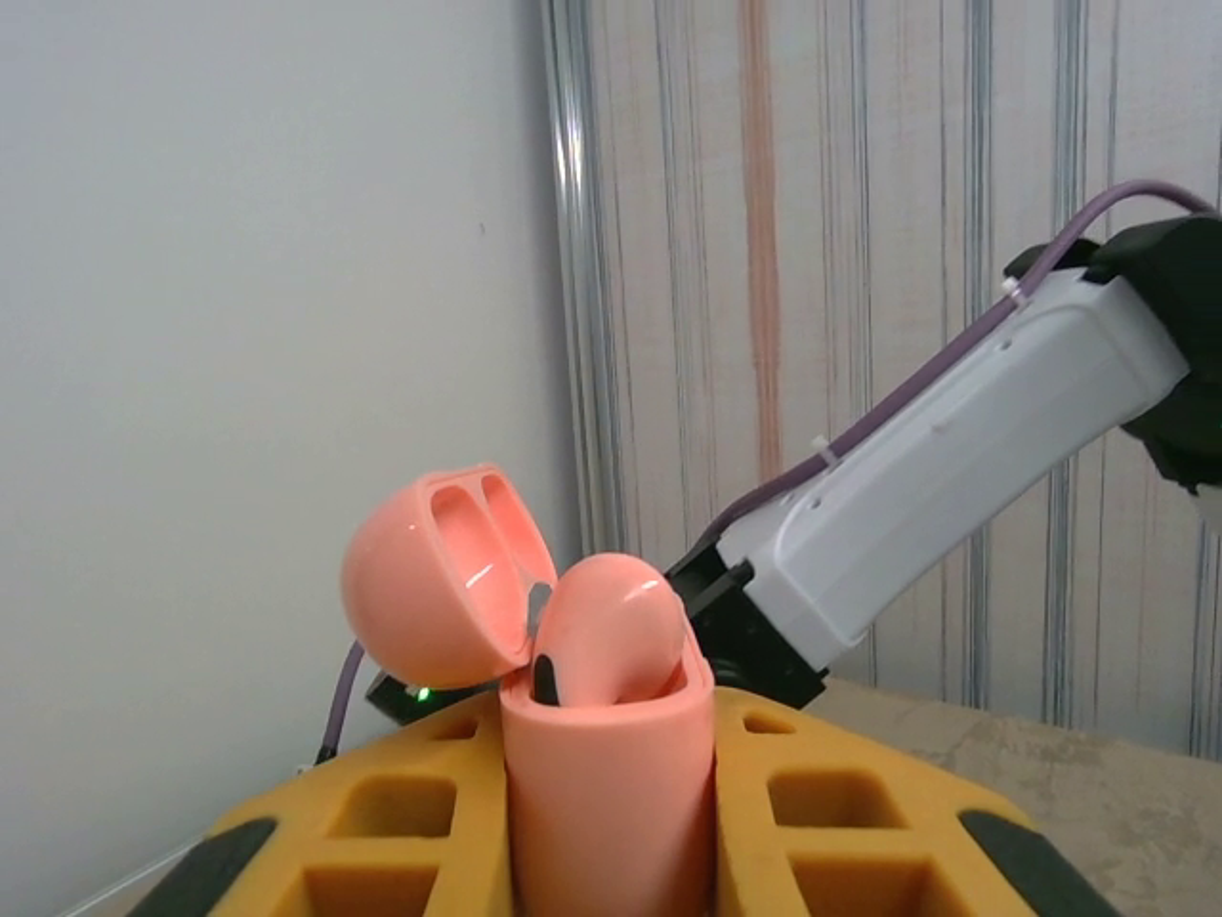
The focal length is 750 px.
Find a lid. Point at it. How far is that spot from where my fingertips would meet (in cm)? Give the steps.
Where the fingertips would meet: at (620, 735), depth ≈ 9.3 cm
Lid: at (443, 568), depth ≈ 7.2 cm
Forward = object depth - fingertip depth = 7.2 - 9.3 = -2.1 cm
Right of the fingertips ≈ -1.7 cm
Down from the fingertips ≈ -2.4 cm
Straight-line distance = √(forward² + right² + down²) = √((-2.1)² + (-1.7)² + (-2.4)²) = 3.6 cm
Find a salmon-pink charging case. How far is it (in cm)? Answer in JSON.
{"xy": [613, 822], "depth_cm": 6.5}
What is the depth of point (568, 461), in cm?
109.4
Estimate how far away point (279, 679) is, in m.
0.751
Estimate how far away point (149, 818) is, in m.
0.657
